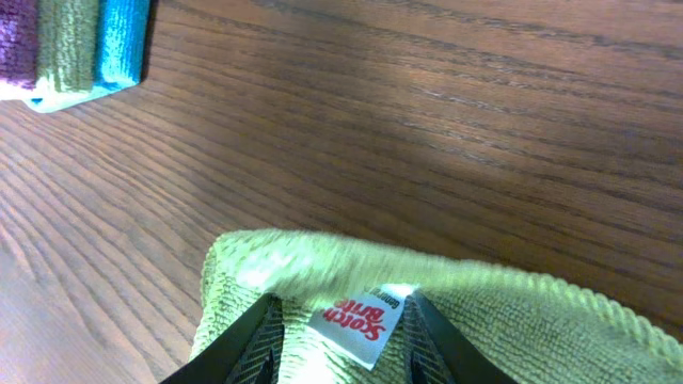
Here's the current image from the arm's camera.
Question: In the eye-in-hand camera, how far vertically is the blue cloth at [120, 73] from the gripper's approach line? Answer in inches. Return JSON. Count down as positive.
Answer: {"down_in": -2.0}

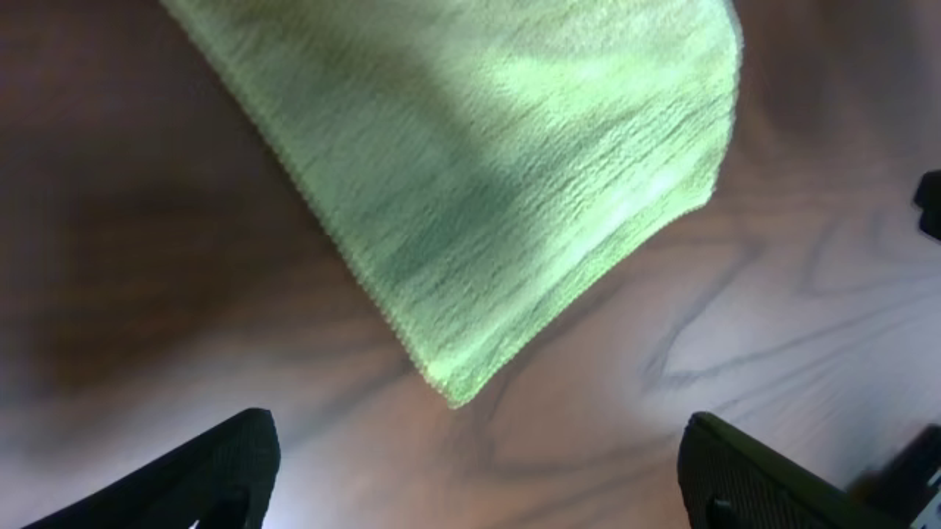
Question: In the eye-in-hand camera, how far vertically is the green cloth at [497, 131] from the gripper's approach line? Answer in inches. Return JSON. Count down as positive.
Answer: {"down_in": -1.6}

